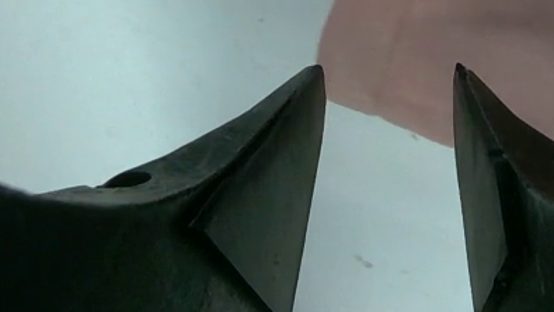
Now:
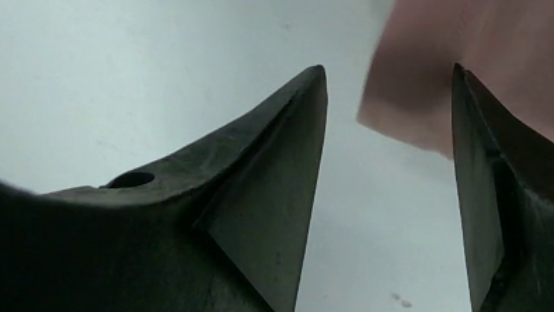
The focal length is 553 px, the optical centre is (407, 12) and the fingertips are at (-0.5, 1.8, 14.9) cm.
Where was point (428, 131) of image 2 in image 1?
[371, 99]
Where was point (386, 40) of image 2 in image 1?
[333, 24]
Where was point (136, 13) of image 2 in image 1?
[141, 14]
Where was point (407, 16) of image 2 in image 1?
[348, 4]
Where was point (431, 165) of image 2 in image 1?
[376, 129]
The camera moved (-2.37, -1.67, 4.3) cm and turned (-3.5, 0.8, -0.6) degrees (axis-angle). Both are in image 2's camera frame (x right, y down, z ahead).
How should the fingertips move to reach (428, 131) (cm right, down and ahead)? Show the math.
Same point in image 1: (371, 99)
Lens distortion: small
Corrected for the turn = (371, 99) rotated by (3.5, -0.8, 0.6) degrees = (363, 64)
Parallax in y = 64 - 131 = -67 px
Pixels from centre = 64 - 12 = 52 px
Depth = (focal length * move down - pixels from centre * move ahead) / parallax = (553 * (-1.67) - 52 * 4.3) / (-67) = (-923.51 - 223.6) / (-67) = -1147.11 / (-67) = 17.1 cm
Right of the camera = (x - centre x) * depth / focal length = (428 - 407) * 17.1 / 553 = 0.6 cm
Down from the camera = (y - centre y) * depth / focal length = (131 - 12) * 17.1 / 553 = 3.7 cm
From the fingertips = (right, down, depth) - fingertips = (0.6, 3.7, 17.1) - (-0.5, 1.8, 14.9) = (1.1, 1.9, 2.2) cm
Would the fingertips close on that exact spot? no
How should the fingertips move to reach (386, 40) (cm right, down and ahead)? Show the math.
Same point in image 1: (333, 24)
Lens distortion: small
Corrected for the turn = (333, 24) rotated by (3.5, -0.8, 0.6) degrees = (325, -11)
Parallax in x = 325 - 386 = -61 px
Pixels from centre = 325 - 407 = -82 px
Depth = (focal length * move right - pixels from centre * move ahead) / parallax = (553 * (-2.37) - (-82) * 4.3) / (-61) = (-1310.61 - (-352.6)) / (-61) = -958.01 / (-61) = 15.7 cm
Right of the camera = (x - centre x) * depth / focal length = (386 - 407) * 15.7 / 553 = -0.6 cm
Down from the camera = (y - centre y) * depth / focal length = (40 - 12) * 15.7 / 553 = 0.8 cm
From the fingertips = (right, down, depth) - fingertips = (-0.6, 0.8, 15.7) - (-0.5, 1.8, 14.9) = (-0.1, -1.0, 0.8) cm
Would the fingertips close on that exact spot? maybe
